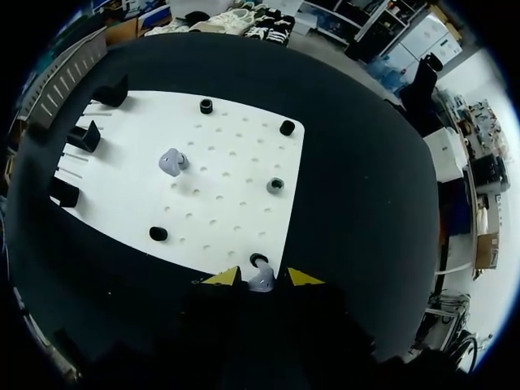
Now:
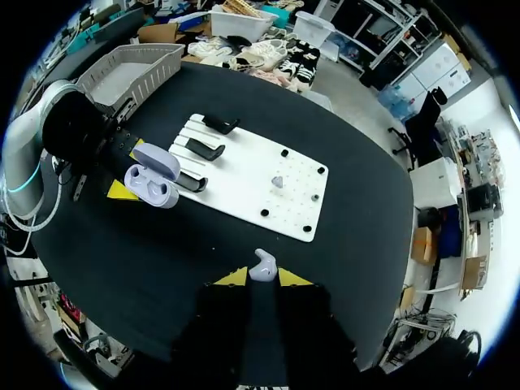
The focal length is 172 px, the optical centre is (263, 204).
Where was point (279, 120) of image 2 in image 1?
[210, 67]
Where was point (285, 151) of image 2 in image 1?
[207, 102]
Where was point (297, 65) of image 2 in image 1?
[266, 29]
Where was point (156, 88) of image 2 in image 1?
[77, 82]
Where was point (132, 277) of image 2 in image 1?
out of view
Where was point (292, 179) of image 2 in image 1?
[220, 152]
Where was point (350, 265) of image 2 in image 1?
[357, 300]
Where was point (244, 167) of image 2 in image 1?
[133, 149]
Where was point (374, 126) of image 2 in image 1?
hidden
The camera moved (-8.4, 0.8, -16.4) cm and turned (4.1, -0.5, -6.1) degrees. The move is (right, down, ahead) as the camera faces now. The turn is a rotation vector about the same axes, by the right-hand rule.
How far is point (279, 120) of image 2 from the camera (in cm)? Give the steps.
Match in image 1: (210, 67)
Lens distortion: too large to triangulate
Depth by eye ≈ 34.1 cm
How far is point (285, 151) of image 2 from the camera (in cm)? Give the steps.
Match in image 1: (207, 102)
Lens distortion: too large to triangulate
Depth by eye ≈ 30.7 cm
